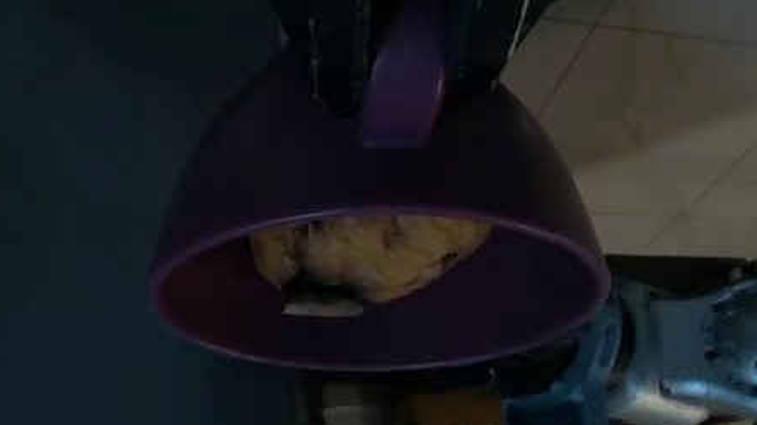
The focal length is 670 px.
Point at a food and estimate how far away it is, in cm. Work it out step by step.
Position in the image: (338, 265)
Edges: (264, 278), (475, 247)
Size in pixels = √((475 - 264)² + (278 - 247)²) = 213 px
True size ≈ 5.3 cm
Distance = focal length · true size / size in pixels = 670 · 5.3 / 213 = 16.7 cm
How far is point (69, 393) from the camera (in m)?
0.284
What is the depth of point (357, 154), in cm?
9.4
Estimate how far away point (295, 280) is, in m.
0.168
